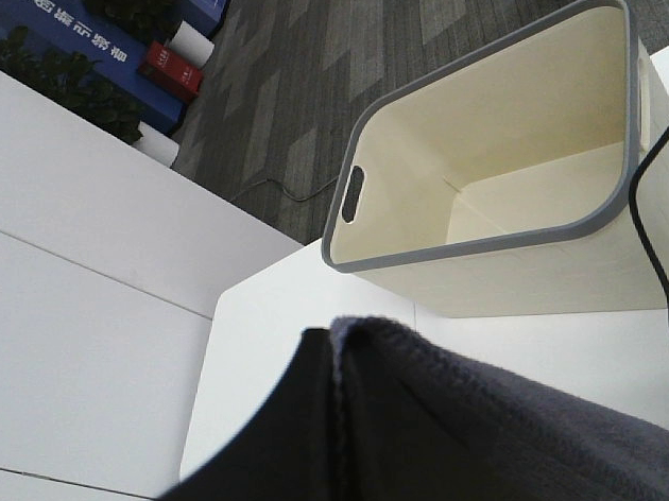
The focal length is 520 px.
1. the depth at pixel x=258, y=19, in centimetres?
Approx. 481 centimetres.
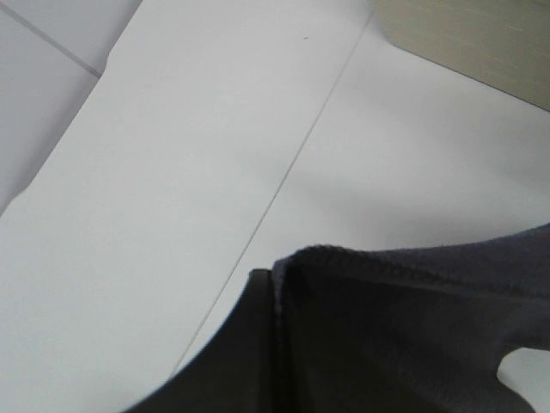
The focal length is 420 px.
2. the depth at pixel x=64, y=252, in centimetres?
Approx. 79 centimetres.
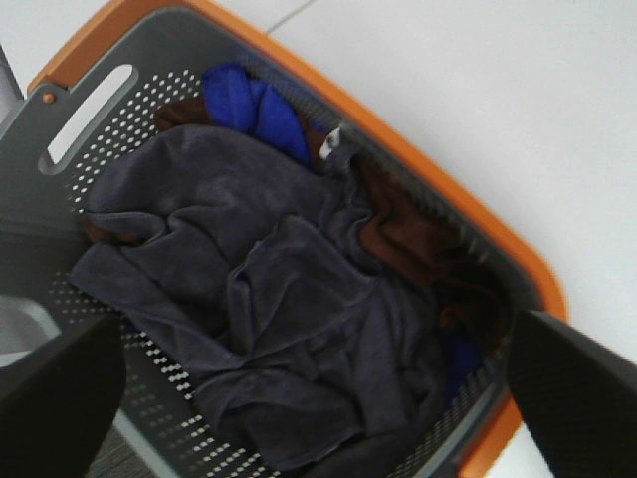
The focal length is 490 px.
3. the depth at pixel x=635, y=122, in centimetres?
Approx. 42 centimetres.
